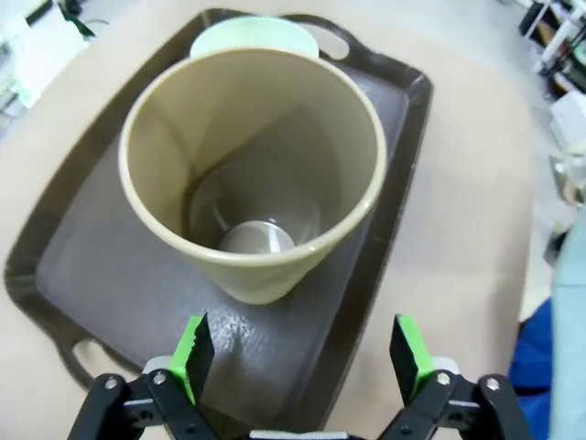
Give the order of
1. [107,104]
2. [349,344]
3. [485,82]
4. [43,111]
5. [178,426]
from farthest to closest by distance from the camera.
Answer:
[485,82] → [43,111] → [107,104] → [349,344] → [178,426]

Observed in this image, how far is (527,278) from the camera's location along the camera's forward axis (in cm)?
120.4

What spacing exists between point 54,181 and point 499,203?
0.43 meters

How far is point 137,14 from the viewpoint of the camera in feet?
1.23

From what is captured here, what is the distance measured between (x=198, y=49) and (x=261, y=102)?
0.579 feet

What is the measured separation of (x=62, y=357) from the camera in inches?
7.22

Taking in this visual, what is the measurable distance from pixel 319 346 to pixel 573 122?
206.4cm

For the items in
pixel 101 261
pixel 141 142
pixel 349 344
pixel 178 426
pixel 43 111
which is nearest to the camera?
pixel 178 426

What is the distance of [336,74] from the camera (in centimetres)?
11.6

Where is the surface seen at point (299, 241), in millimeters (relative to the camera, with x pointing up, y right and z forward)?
(-10, 2, 249)

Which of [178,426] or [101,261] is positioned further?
[101,261]

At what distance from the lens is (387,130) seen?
0.32 m

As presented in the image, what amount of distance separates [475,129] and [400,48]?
147mm

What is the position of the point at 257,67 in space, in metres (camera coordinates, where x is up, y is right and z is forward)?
(0.067, -0.017, 0.127)

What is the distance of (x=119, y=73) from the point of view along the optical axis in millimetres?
325

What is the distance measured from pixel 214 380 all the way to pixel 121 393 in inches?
5.63

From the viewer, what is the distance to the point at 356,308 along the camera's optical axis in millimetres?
229

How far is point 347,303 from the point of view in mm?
240

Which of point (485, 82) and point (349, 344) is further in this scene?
point (485, 82)

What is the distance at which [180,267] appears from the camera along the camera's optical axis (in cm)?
24.5

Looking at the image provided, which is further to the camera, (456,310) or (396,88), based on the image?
(396,88)

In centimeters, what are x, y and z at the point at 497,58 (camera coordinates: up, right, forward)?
(117.8, 139.2, 180.5)

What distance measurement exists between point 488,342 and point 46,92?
1.843 ft
